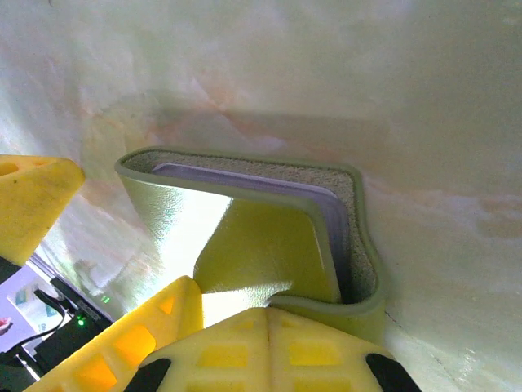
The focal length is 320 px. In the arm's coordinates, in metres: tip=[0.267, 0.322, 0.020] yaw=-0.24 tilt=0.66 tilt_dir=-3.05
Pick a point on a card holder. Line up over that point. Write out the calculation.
Card holder: pixel (269, 246)
Where the gripper would land: (292, 291)
Gap right in the image ≈ 0.000 m
Gap up in the image ≈ 0.031 m
Image right, in the arm's axes = (cos(yaw), sin(yaw)) = (cos(-0.24), sin(-0.24)) = (0.971, -0.238)
Image up, in the arm's axes = (-sin(yaw), cos(yaw)) = (0.238, 0.971)
Move = gap right × image right + gap up × image up = 0.000 × (0.971, -0.238) + 0.031 × (0.238, 0.971) = (0.007, 0.030) m
Goal = tip + move = (0.267, 0.322) + (0.007, 0.030) = (0.274, 0.352) m
Distance to move = √(0.007² + 0.030²) = 0.031 m
Already lined up (within 0.02 m)? 0.031 ≥ 0.02, so no
